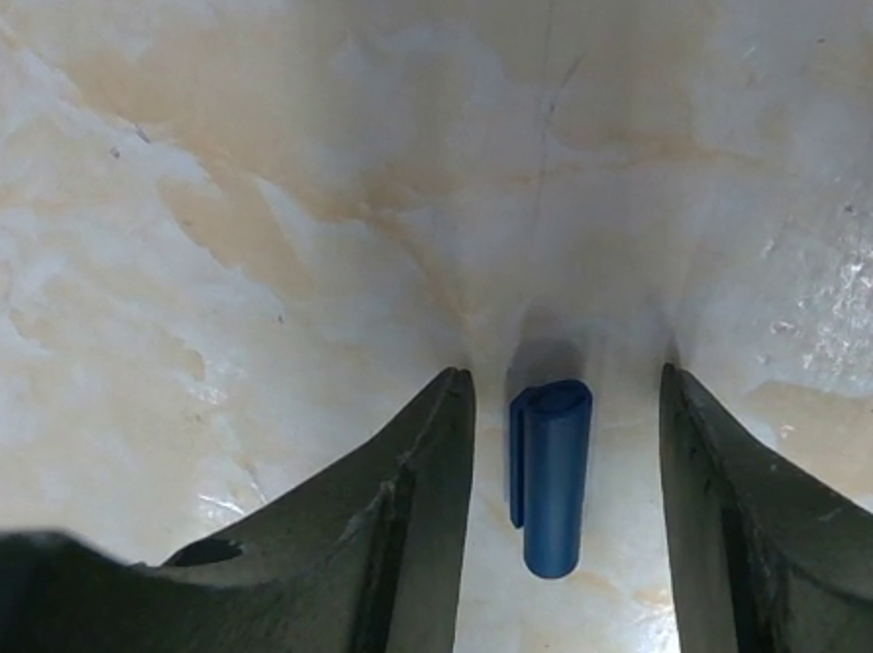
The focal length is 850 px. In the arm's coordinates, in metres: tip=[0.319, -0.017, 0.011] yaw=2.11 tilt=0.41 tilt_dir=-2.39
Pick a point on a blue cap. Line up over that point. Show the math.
Blue cap: at (548, 408)
Going straight down, the gripper lands at: (565, 392)
Offset right in the image ~ -0.003 m
Offset up in the image ~ -0.001 m
Image right, in the arm's axes = (cos(yaw), sin(yaw)) = (cos(2.11), sin(2.11)) = (-0.513, 0.858)
Image up, in the arm's axes = (-sin(yaw), cos(yaw)) = (-0.858, -0.513)
Move = offset right * image right + offset up * image up = -0.003 * (-0.513, 0.858) + (-0.001) * (-0.858, -0.513) = (0.002, -0.002) m
New position = tip + move = (0.319, -0.017) + (0.002, -0.002) = (0.321, -0.019) m
Distance to move = sqrt(0.002**2 + (-0.002)**2) = 0.003 m
Lined up before the move (within 0.02 m)? 0.003 < 0.02, so yes
